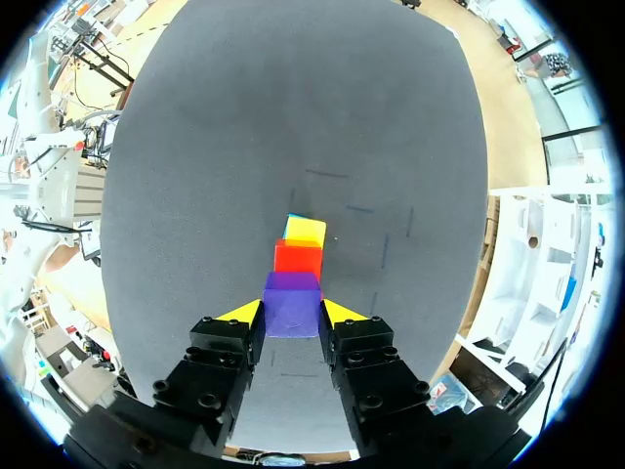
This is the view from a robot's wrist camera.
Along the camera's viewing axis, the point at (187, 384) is 4.5 cm out.
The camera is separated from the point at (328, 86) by 23.4 cm.
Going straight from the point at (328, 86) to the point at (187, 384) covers 31.9 cm.
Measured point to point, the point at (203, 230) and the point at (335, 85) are 26.4 cm apart.
